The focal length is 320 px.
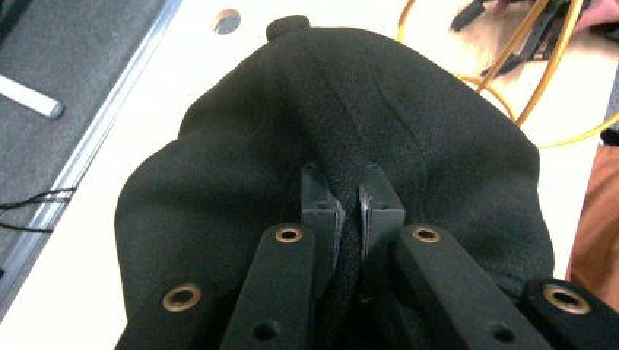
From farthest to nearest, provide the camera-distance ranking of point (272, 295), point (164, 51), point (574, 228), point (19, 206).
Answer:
point (19, 206) > point (164, 51) > point (574, 228) > point (272, 295)

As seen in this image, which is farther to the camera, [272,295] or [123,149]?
[123,149]

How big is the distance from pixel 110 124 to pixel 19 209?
0.41 meters

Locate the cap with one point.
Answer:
(329, 137)

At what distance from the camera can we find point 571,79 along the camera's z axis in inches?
15.40

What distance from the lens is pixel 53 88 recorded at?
1.20 metres

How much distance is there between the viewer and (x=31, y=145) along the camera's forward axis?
1.14 m

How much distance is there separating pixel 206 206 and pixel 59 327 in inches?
16.73

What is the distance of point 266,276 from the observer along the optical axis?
0.202 feet

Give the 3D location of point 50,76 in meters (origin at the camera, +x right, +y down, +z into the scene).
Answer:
(-0.998, -0.381, 1.210)

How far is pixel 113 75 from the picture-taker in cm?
117.4

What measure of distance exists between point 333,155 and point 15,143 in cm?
151.4

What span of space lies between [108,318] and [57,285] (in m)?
0.09

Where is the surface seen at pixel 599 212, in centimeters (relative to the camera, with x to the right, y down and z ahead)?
(34.9, 4.4, 37.8)

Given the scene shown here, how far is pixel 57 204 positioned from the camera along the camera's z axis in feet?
3.50

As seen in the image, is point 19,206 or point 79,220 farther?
point 19,206

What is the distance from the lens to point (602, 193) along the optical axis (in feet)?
1.26

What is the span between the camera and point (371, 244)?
0.08 m
